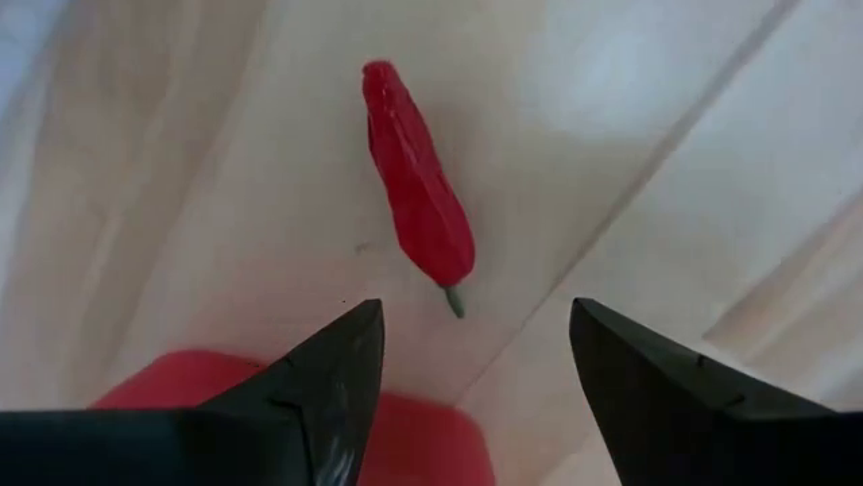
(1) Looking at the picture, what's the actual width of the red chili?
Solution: 1.6 centimetres.
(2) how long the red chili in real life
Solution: 7.2 centimetres.
